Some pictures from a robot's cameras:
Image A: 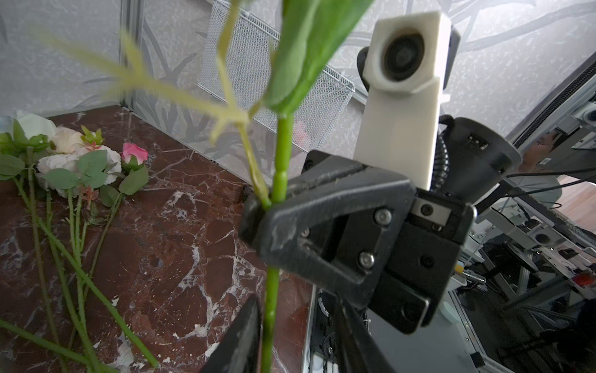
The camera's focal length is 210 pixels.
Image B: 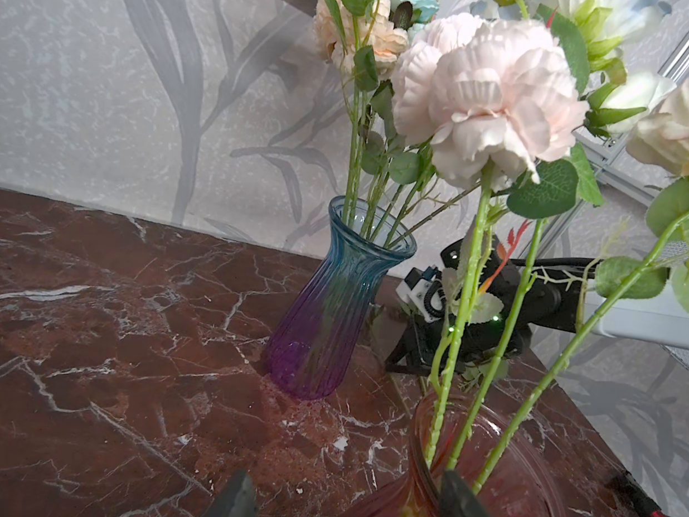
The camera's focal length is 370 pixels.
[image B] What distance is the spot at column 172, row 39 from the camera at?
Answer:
Approximately 527 millimeters.
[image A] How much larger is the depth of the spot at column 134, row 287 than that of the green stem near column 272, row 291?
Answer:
It's 251 millimeters farther away.
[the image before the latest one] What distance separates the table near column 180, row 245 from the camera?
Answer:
It's roughly 414 millimeters from the lens.
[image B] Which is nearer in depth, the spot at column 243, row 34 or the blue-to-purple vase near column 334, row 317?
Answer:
I'd say the blue-to-purple vase near column 334, row 317.
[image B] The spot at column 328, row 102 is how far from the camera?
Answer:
Maybe 635 millimeters.
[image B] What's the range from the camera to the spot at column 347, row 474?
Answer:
Approximately 404 millimeters.
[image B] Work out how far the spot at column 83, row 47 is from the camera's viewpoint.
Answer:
It's 502 millimeters away.
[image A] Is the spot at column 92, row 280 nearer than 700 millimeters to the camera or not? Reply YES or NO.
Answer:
YES
